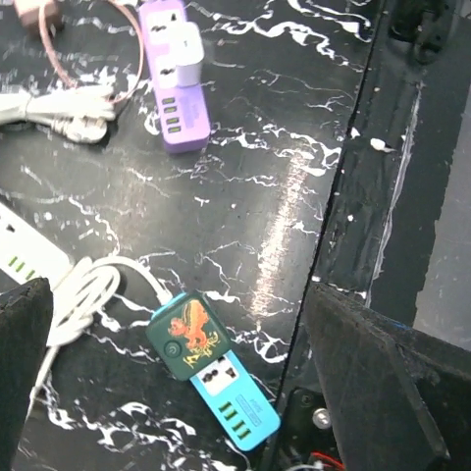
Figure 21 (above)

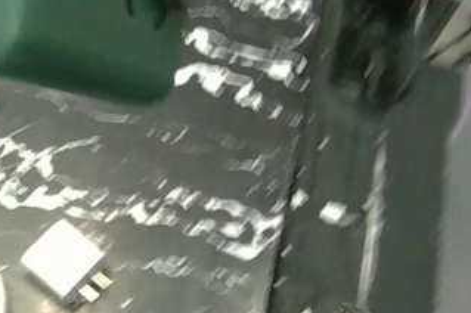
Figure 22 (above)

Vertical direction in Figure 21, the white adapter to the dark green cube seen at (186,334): down.
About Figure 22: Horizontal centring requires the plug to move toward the right.
